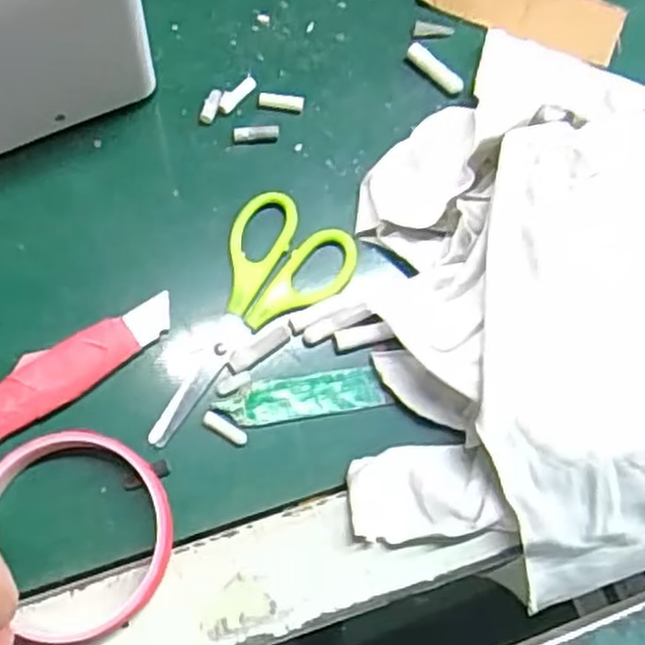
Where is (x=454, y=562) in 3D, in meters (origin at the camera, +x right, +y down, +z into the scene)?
(0.056, 0.103, 0.348)

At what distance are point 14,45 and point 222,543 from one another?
22.6cm

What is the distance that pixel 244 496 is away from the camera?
1.154 feet

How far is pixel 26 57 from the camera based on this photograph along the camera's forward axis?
0.33 metres

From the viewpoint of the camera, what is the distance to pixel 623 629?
36.2 cm

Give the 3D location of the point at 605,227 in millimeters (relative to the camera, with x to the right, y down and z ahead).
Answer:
(114, -38, 335)

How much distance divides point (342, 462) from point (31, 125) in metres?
0.22

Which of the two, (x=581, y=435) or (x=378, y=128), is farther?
(x=378, y=128)

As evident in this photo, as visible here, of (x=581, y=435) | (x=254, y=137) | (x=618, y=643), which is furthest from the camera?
(x=254, y=137)

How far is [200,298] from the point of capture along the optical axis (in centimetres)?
37.2

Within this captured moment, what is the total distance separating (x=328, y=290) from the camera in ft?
1.24

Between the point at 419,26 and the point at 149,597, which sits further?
the point at 419,26

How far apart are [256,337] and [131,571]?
0.384 feet

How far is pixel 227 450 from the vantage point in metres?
0.35

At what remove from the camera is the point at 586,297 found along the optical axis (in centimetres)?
33.5

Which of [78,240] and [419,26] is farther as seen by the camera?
[419,26]

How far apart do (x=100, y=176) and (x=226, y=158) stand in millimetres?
63

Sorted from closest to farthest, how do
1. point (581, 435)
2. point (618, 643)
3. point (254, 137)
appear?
point (581, 435), point (618, 643), point (254, 137)

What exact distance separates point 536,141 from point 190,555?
22.5 cm

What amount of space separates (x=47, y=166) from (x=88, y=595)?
0.20 meters

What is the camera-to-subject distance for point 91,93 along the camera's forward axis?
0.37m

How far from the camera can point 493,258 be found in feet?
1.11

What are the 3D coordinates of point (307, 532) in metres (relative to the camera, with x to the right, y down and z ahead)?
(-0.007, 0.091, 0.343)
